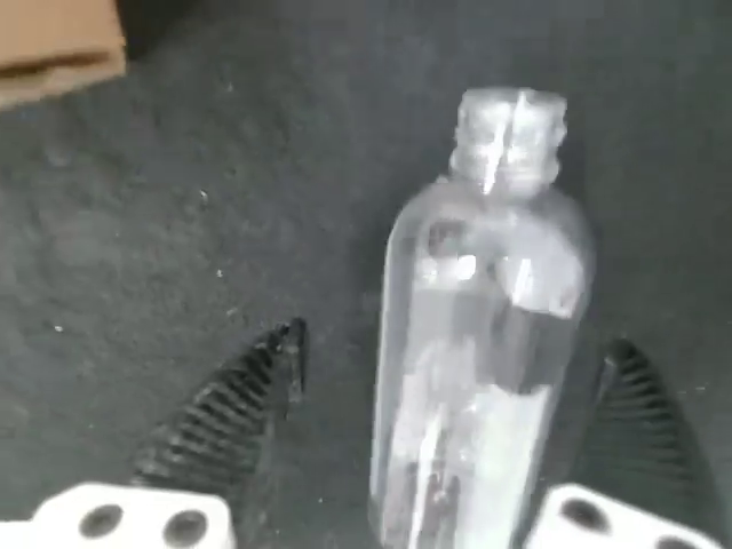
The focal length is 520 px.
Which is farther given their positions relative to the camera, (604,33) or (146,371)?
(146,371)

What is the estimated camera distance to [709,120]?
113 mm

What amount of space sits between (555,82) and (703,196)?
45 mm

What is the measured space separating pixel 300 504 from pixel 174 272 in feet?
0.301

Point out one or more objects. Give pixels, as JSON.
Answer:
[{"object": "uncapped bottle", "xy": [485, 263]}]

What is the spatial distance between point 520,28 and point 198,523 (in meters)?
0.108

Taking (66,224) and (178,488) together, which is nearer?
(178,488)

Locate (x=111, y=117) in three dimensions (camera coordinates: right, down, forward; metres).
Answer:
(-0.056, -0.034, 0.117)

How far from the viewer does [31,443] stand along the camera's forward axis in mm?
163

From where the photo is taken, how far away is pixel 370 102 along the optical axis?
11.4 centimetres

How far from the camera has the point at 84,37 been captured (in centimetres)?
9.1

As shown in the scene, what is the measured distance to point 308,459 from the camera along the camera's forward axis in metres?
0.164

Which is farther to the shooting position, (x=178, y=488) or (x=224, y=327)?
(x=224, y=327)

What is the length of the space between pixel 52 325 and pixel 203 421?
2.88 inches

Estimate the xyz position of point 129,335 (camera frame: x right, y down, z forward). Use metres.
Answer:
(-0.064, 0.018, 0.144)

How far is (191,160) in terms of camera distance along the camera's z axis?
12.1 cm

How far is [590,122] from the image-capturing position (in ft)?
0.375

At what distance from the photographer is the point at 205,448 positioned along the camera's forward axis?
0.093 meters
